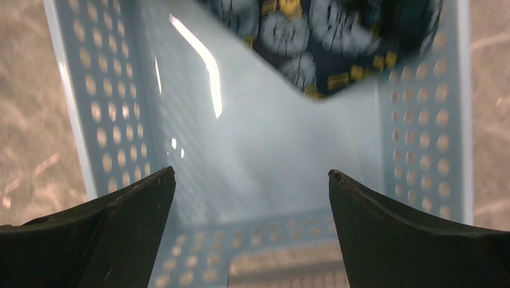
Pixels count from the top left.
Q: What about the fabric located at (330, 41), within 19 centimetres of the jaw tips? Write 1 for yes and 0 for no.
A: 1
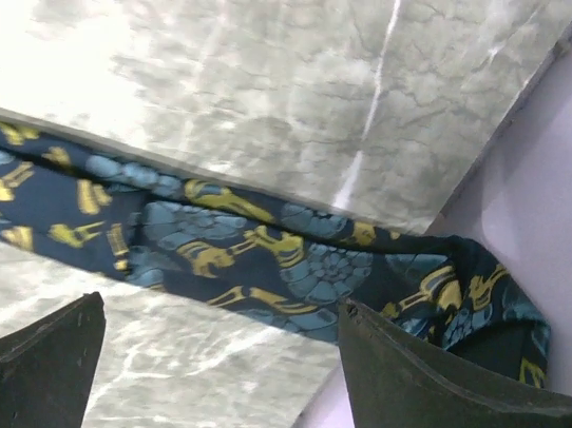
Q: What about the fabric located at (222, 245), within 4 centimetres of the jaw tips? Write 1 for yes and 0 for no.
A: 0
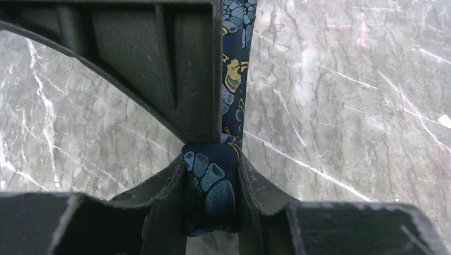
Q: What about the fabric located at (211, 159), within 1 centimetre of the jaw tips? Write 1 for yes and 0 for no.
A: 0
